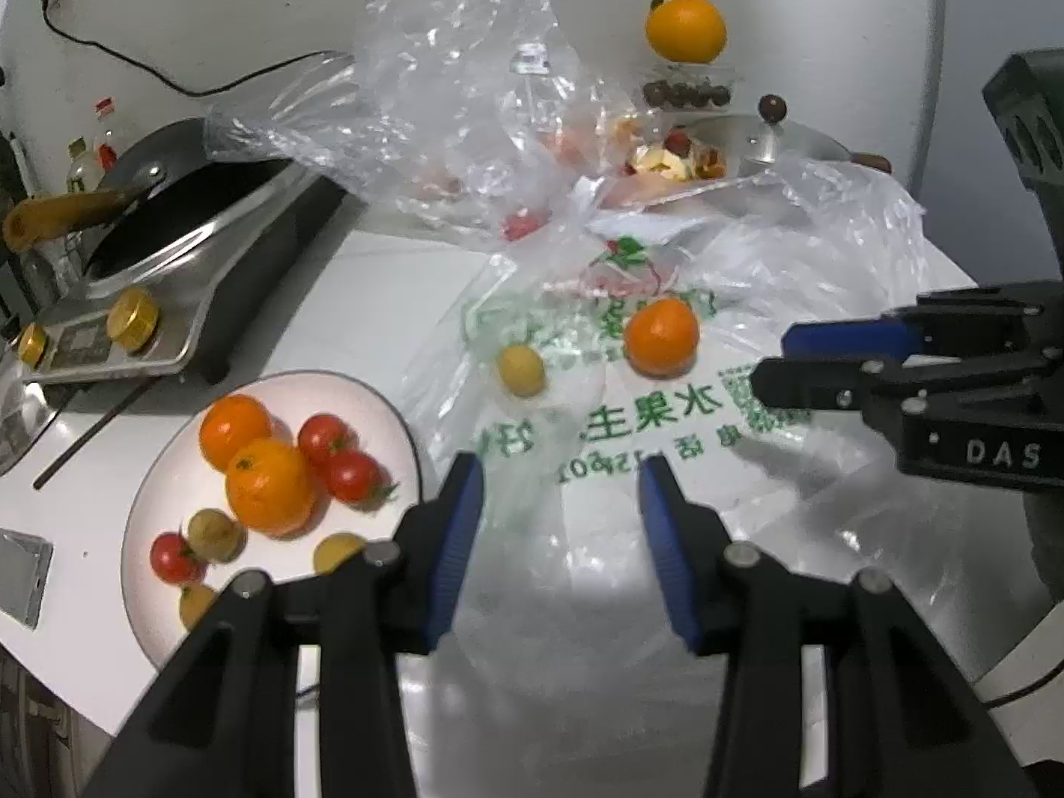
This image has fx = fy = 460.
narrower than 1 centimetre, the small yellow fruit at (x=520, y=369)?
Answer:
Nope.
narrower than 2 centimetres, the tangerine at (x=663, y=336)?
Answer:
Nope.
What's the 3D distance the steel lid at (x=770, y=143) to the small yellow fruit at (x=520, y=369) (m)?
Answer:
0.303 metres.
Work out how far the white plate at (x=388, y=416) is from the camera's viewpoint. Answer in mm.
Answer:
200 millimetres.
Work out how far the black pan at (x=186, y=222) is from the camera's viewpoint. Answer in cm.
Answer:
28.9 centimetres.
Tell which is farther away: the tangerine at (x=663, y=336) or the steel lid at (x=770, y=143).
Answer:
The steel lid.
